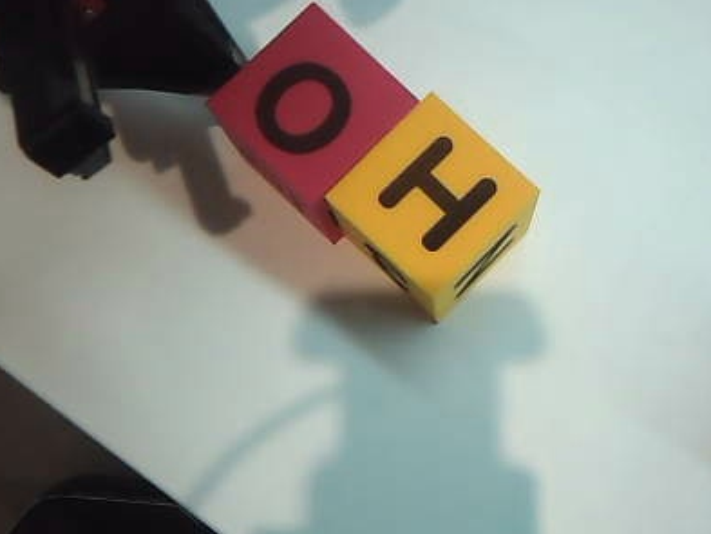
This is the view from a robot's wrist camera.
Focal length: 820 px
How much distance separates the camera from the point at x=28, y=116, in meters? Return JSON.
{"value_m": 0.193}
How much distance separates the camera from the point at x=174, y=169, in meters? Return JSON.
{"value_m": 0.333}
How much distance separates the camera from the point at x=597, y=198, in meters? Return JSON.
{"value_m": 0.310}
How much distance separates the camera from the point at x=161, y=236, in meters? Return JSON.
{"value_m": 0.327}
How much distance separates the camera from the point at x=42, y=509, in meters? Return JSON.
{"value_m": 0.933}
